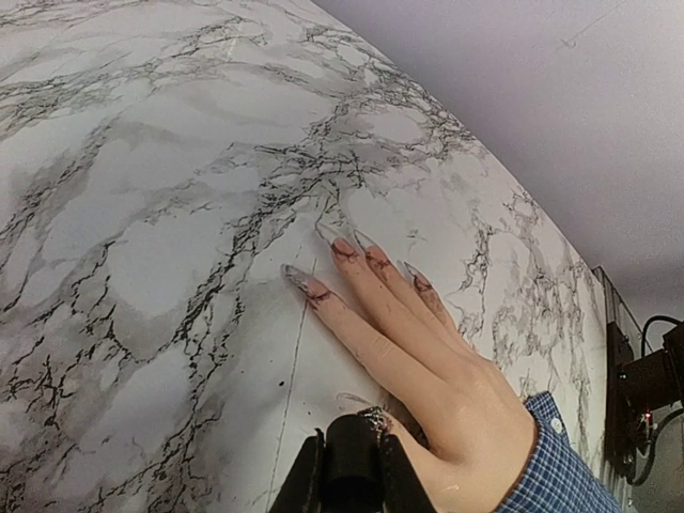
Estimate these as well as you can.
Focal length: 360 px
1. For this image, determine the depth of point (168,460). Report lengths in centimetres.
10.5 centimetres.
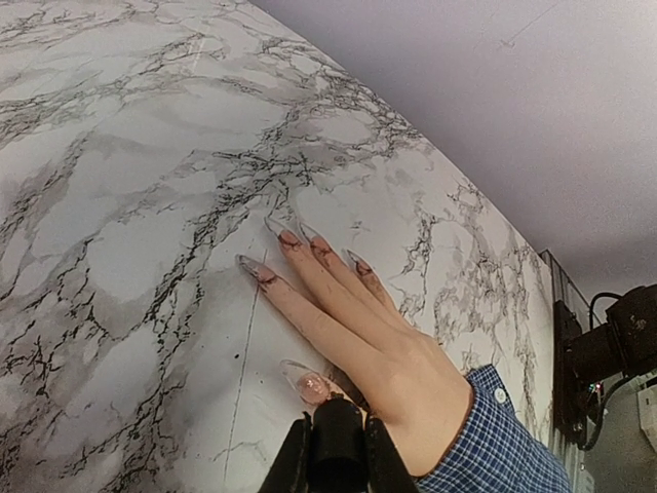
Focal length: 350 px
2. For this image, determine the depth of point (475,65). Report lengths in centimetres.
40.1 centimetres.
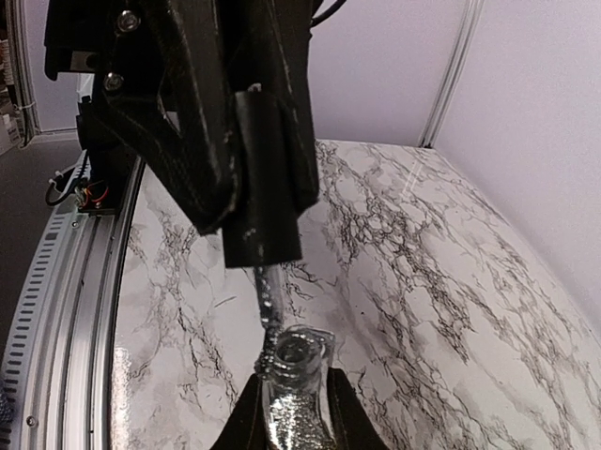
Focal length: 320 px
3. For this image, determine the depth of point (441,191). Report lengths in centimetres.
63.3 centimetres.
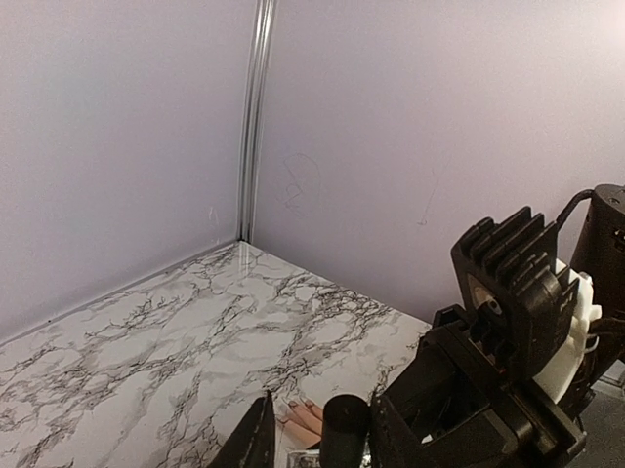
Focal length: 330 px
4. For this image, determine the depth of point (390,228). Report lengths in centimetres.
67.3 centimetres.
